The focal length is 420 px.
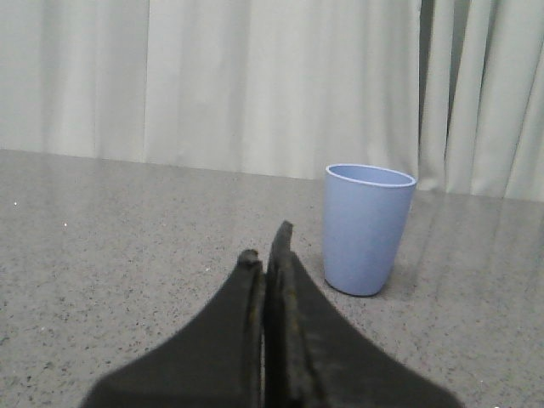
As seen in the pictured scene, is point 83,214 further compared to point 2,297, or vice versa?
point 83,214

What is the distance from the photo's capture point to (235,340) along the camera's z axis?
0.07 meters

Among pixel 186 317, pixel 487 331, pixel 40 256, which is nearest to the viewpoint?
pixel 186 317

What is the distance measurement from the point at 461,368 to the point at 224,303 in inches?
10.40

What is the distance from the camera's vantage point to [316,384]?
6.2 centimetres

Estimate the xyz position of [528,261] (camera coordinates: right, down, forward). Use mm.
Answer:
(305, 91, 501)

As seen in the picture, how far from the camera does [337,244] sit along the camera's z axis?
1.198ft

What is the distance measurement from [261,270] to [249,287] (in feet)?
0.06

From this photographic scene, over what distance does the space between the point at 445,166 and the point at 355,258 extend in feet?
1.76

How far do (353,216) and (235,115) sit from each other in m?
0.47

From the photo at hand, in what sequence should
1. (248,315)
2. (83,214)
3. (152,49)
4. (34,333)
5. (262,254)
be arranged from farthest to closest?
(152,49)
(83,214)
(262,254)
(34,333)
(248,315)

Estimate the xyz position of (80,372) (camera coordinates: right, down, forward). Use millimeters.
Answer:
(-113, 111, 248)

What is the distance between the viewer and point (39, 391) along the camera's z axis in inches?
9.07

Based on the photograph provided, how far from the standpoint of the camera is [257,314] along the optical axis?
94 millimetres

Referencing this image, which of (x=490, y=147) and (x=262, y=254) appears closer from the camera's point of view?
(x=262, y=254)

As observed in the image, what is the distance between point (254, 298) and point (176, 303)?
0.830 feet

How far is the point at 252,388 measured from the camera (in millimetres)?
66

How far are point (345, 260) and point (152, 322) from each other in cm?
16.6

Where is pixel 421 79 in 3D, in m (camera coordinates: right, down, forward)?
(0.269, -0.192, 0.760)

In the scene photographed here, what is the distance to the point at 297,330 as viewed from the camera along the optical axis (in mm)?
78

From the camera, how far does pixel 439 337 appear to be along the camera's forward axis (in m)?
0.32

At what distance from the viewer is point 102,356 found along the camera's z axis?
263mm

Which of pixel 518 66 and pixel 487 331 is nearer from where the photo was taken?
pixel 487 331
